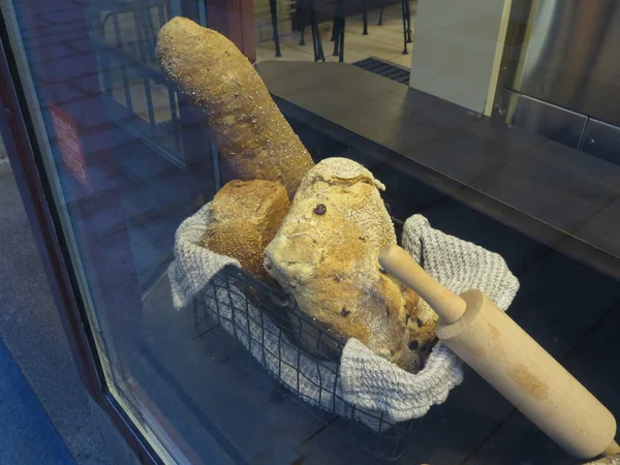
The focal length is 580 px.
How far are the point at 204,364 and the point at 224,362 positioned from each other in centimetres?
3

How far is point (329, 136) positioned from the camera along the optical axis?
101 centimetres

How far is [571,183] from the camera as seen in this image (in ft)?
2.79

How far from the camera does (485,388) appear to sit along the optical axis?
0.65 m

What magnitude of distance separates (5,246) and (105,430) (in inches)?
31.1

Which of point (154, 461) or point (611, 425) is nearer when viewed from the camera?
point (611, 425)

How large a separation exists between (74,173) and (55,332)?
778 millimetres

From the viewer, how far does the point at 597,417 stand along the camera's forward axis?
54 centimetres

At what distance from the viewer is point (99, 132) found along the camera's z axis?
2.23 ft

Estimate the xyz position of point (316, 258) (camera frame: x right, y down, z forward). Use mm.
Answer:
(6, 25, 562)

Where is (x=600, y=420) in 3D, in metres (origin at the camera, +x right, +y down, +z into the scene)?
(0.27, 0.18, 0.55)

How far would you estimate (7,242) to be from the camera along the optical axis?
1584 millimetres

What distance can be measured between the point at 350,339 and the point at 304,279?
0.24 ft

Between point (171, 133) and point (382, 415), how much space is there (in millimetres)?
470

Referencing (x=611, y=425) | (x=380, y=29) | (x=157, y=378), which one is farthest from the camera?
(x=380, y=29)

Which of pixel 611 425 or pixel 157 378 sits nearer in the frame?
pixel 611 425

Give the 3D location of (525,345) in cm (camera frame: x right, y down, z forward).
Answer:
(20, 10, 53)

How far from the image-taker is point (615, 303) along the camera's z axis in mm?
698

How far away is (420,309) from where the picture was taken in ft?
2.02

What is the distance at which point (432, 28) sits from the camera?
3.48ft

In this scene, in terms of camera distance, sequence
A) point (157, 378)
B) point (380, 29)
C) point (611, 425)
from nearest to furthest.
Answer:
point (611, 425)
point (157, 378)
point (380, 29)

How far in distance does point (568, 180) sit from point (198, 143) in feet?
1.78
